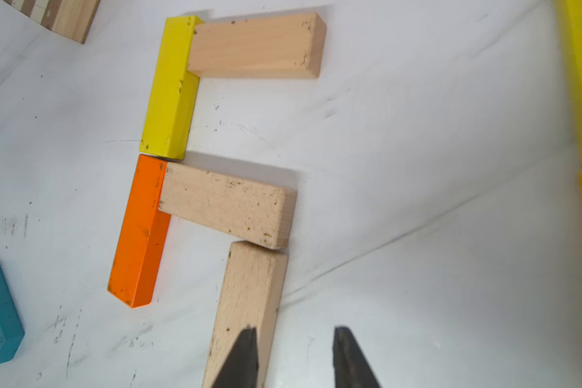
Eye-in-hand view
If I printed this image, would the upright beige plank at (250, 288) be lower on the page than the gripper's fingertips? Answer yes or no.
No

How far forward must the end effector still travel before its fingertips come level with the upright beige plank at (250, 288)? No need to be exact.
Approx. 6 centimetres

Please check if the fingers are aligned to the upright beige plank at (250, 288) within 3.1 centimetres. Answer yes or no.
No

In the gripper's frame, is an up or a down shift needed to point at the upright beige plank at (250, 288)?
Down

